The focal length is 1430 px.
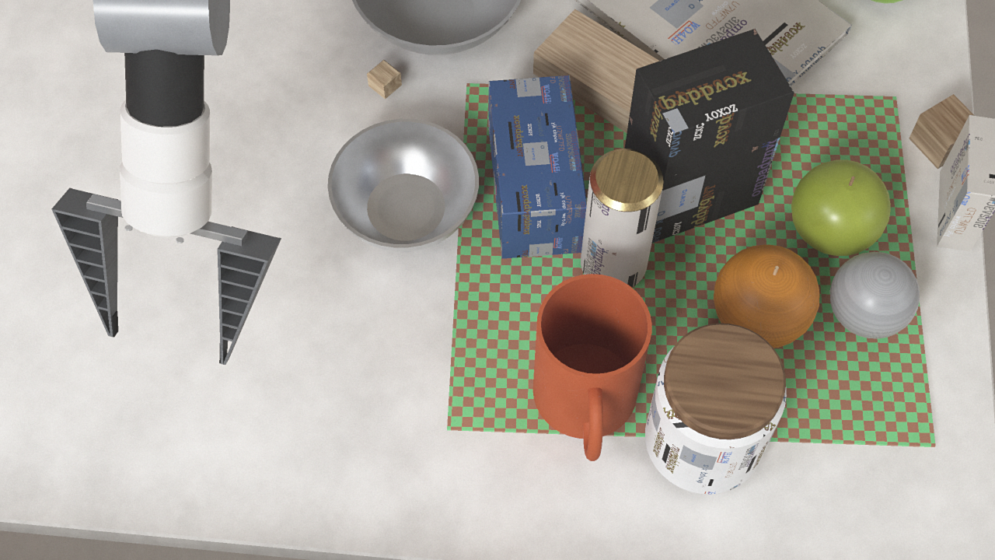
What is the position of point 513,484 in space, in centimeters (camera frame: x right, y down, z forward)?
(1.2, 15.2, 106.1)

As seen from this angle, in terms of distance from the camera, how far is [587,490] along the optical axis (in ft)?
3.475

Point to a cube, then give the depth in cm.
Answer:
[940, 129], 116.5 cm

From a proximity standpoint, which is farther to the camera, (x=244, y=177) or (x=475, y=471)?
(x=244, y=177)

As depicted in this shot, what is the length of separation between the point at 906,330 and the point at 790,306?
12.4 cm

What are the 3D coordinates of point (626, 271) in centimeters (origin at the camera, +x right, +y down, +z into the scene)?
(9.9, -0.6, 110.0)

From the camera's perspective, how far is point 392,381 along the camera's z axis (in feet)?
3.608

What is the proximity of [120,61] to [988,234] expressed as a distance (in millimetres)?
1154

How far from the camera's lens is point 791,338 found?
1073 mm

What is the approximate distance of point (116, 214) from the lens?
916 mm

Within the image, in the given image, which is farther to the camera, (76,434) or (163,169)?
(76,434)

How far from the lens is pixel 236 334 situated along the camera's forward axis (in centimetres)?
95.3

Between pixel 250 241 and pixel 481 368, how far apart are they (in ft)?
0.835

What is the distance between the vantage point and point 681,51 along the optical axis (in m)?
1.225

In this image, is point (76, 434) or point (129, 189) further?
point (76, 434)

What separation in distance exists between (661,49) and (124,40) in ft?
1.807

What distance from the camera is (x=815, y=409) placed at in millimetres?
1087

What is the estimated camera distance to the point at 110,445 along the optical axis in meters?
1.075
